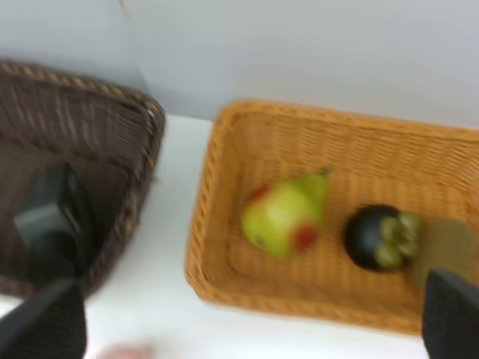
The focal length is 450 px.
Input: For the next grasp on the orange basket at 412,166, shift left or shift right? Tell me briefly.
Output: Relative to my fingers, the orange basket at 412,166 is on my right.
